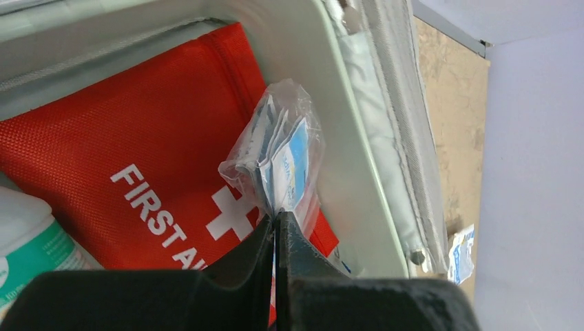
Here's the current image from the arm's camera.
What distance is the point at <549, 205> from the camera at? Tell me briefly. Roughly 544 mm from the viewpoint.
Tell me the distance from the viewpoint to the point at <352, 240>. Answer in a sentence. That's 246 mm.
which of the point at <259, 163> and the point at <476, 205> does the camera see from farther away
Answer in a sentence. I'd go with the point at <476, 205>.
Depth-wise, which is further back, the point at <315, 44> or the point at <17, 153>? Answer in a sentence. The farther one is the point at <315, 44>.
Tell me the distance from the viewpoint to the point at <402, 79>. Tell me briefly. Looks like 169 mm.
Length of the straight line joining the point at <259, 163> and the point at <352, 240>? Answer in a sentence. It comes to 142 mm.
